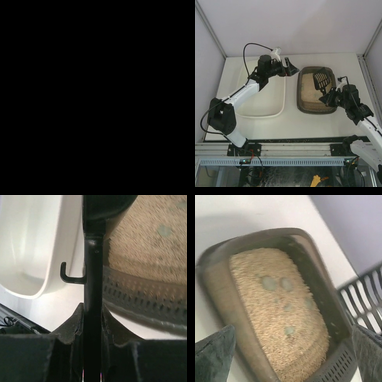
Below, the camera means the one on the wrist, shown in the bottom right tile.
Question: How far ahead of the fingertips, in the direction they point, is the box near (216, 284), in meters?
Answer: Still 0.127 m.

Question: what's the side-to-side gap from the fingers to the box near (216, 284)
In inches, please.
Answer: My estimate is 4.5 in to the left.

